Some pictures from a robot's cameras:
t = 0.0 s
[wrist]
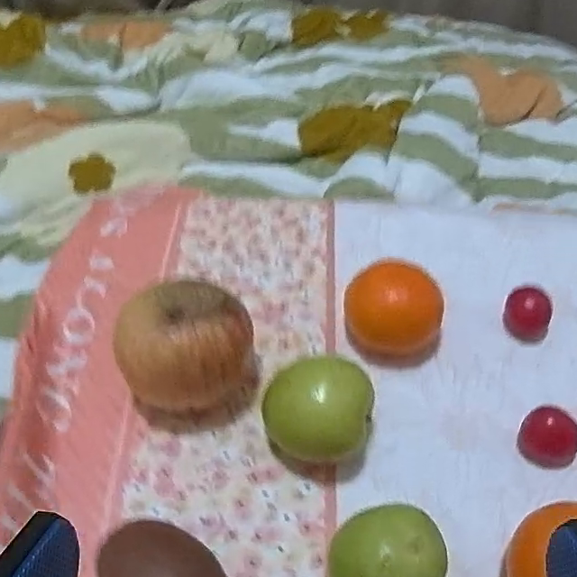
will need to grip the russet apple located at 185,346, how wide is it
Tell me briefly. Maybe 7.0 centimetres.
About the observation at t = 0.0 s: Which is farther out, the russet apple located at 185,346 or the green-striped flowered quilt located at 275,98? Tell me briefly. Farther: the green-striped flowered quilt
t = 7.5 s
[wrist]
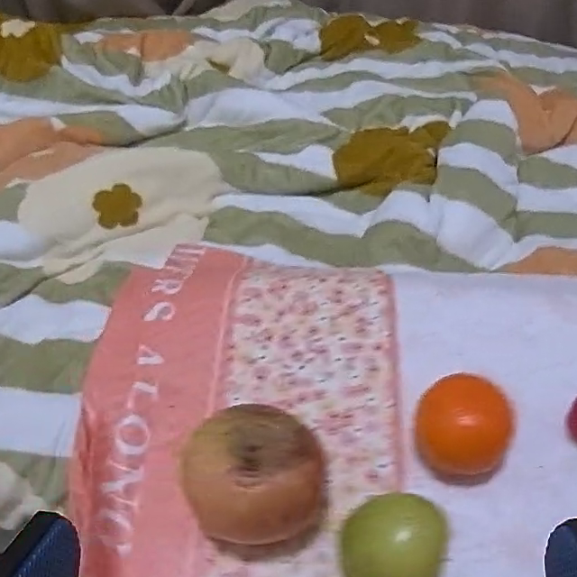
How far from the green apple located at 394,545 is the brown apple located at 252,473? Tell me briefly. Just about 7.3 centimetres.
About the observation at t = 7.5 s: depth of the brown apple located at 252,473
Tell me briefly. 24.7 centimetres, roughly.
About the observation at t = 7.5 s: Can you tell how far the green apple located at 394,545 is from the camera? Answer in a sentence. I'd say 24.4 centimetres.
